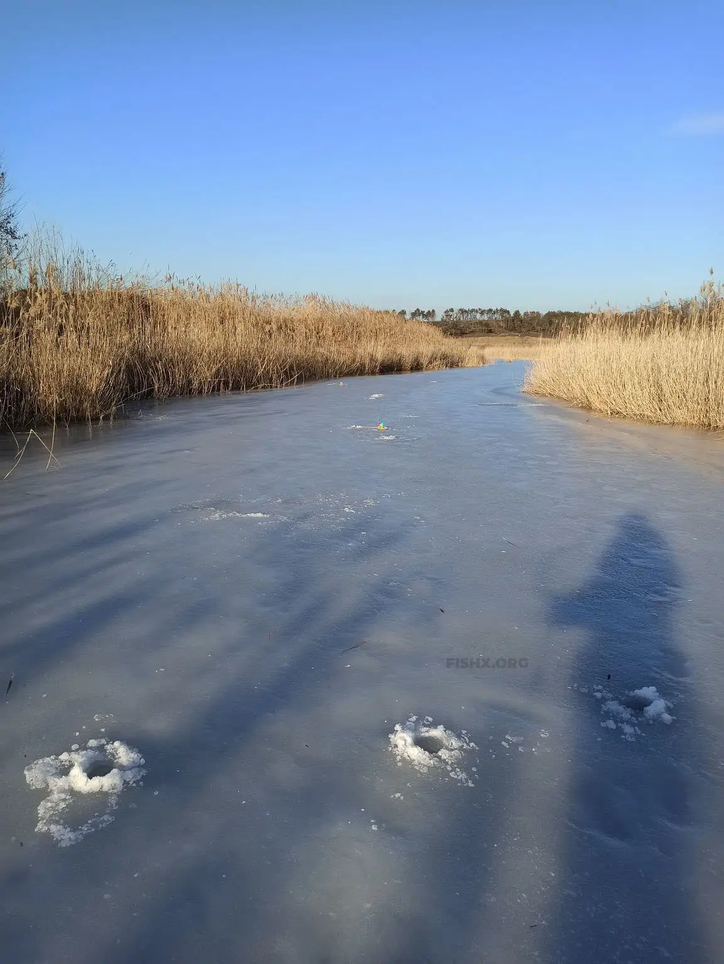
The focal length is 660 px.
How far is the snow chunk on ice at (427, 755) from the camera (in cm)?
131.2
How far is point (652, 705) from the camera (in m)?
1.478
